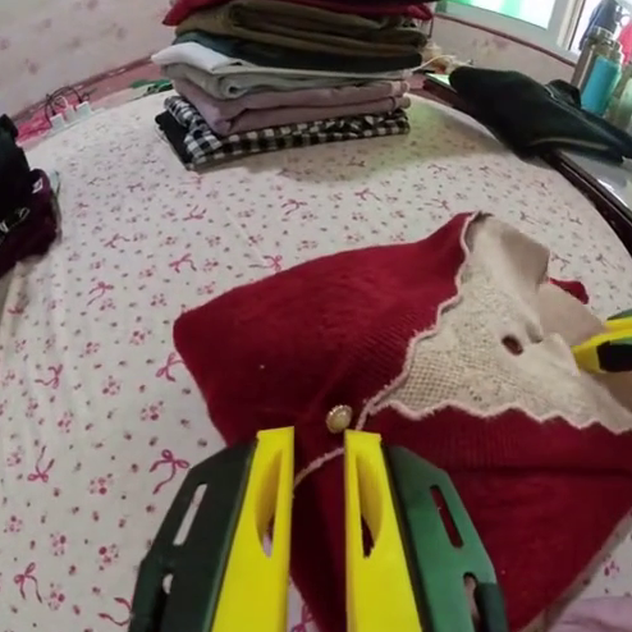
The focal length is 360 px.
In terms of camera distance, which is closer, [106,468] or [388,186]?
[106,468]

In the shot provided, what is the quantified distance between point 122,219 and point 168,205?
7.2 centimetres

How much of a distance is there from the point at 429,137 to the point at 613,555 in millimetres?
744

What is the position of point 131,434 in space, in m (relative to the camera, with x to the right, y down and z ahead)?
(-0.165, 0.095, 0.283)

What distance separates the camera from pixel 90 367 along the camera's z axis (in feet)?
1.085

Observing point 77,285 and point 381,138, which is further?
point 381,138

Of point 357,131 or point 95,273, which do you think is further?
point 357,131

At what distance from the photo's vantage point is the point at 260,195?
52.1cm

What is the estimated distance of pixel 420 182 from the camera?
1.832 ft

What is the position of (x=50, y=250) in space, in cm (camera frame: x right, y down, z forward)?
(-39.6, -13.0, 47.5)

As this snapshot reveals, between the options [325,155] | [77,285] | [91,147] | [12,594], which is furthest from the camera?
[91,147]

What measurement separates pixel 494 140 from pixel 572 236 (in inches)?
13.44

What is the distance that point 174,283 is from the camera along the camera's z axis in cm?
40.5

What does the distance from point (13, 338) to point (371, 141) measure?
0.647 m

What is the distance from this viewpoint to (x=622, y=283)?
0.445m

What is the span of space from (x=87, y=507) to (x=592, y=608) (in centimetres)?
44.9

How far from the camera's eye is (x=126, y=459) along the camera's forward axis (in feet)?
0.875

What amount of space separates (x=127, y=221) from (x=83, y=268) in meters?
0.100

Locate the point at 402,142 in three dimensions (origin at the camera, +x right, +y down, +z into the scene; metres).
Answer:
(0.157, -0.337, 0.662)

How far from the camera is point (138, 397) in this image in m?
0.308

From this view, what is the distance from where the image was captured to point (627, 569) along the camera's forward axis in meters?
0.192

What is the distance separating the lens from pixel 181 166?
1.975 ft

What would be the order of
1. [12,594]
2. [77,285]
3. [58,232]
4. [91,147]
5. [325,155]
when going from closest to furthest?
1. [12,594]
2. [77,285]
3. [58,232]
4. [325,155]
5. [91,147]
